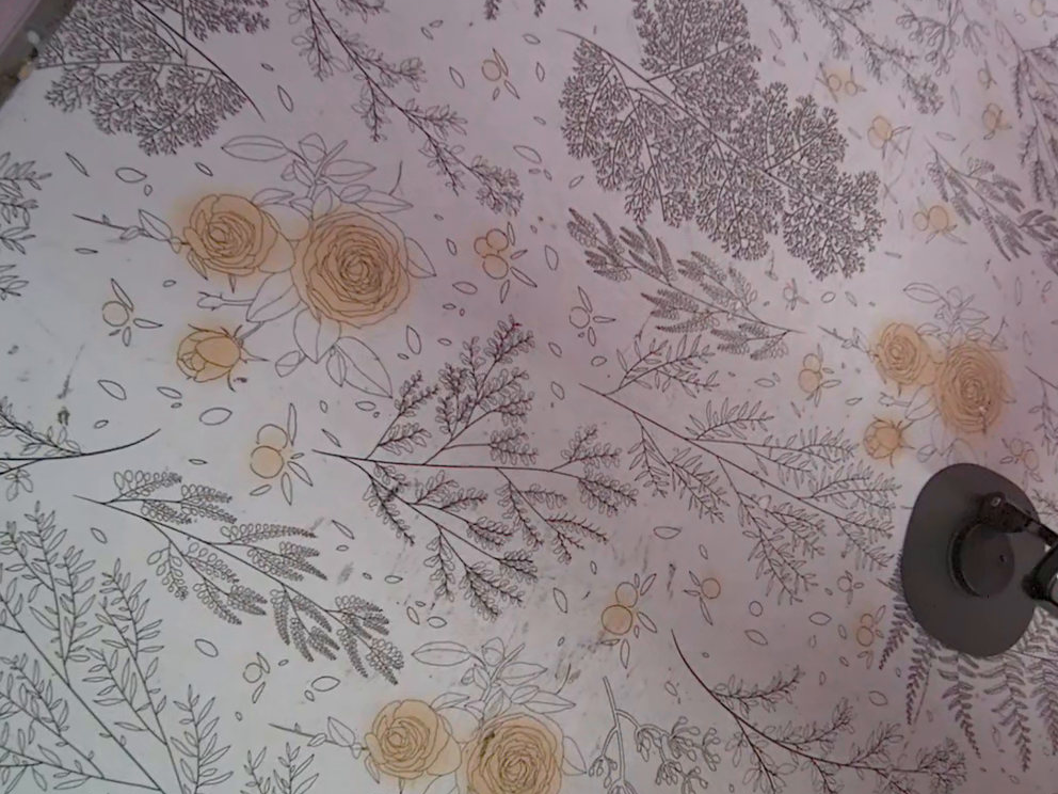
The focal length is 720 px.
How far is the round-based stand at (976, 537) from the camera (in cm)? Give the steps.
Actual span ≈ 8.1 cm
Endpoints: (954, 649), (990, 469)
Span in the image = √((990 − 954)² + (649 − 469)²) = 184 px
Distance = focal length × actual span / span in the image = 720 × 8.1 / 184 = 31.7 cm
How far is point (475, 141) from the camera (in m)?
0.27
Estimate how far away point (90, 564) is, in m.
0.23
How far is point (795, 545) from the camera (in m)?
0.30
